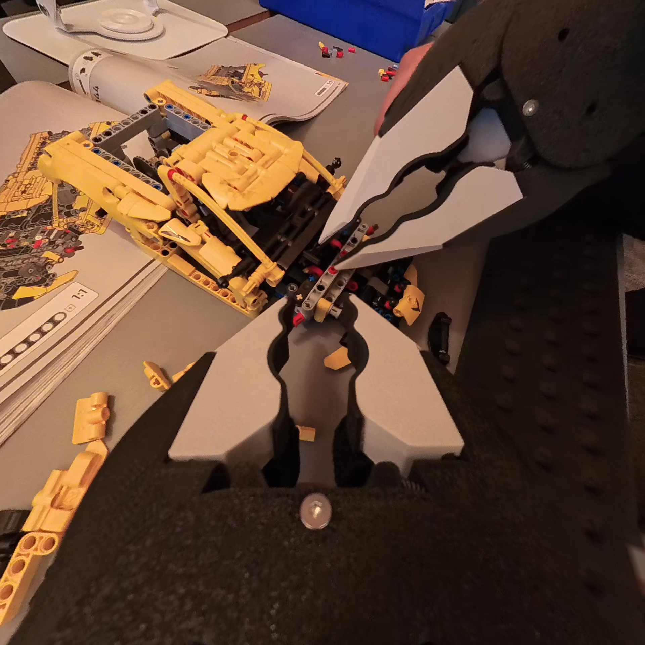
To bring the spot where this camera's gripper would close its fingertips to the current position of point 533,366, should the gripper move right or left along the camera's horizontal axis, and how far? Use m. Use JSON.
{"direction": "right", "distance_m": 0.142}

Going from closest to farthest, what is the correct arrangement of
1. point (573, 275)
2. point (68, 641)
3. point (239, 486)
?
point (68, 641)
point (239, 486)
point (573, 275)

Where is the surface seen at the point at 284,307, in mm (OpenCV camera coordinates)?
(-17, -6, 120)

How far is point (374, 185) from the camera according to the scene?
14.4 centimetres

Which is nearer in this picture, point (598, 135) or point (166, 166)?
point (598, 135)

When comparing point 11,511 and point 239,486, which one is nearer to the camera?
point 239,486

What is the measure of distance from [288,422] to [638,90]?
215mm

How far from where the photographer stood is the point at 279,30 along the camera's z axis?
0.42 metres

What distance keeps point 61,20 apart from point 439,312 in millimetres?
529

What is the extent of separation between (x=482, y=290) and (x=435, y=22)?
502 millimetres

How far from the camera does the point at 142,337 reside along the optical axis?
0.577 feet

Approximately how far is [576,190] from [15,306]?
0.32 metres

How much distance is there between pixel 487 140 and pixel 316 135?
224 millimetres

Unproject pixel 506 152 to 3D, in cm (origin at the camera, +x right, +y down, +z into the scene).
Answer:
(9.6, -8.9, 14.1)

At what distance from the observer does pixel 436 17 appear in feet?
1.41

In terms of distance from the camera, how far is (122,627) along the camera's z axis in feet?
0.12

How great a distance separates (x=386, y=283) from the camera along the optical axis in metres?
0.19

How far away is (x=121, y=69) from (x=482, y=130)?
0.32 meters

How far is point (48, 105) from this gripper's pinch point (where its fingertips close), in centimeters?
29.1

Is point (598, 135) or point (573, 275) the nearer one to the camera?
point (598, 135)

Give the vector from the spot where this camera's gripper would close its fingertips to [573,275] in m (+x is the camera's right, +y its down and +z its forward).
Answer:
(0.207, -0.024, 0.071)

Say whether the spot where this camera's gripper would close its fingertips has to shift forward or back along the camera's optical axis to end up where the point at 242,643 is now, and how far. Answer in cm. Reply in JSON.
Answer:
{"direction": "back", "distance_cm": 11.6}

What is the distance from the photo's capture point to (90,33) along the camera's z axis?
331mm

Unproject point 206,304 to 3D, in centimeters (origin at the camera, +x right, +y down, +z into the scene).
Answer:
(-8.3, -1.3, 19.3)

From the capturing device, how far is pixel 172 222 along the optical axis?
0.522 feet

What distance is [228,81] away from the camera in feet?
1.07

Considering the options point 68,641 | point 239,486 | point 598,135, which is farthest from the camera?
point 598,135
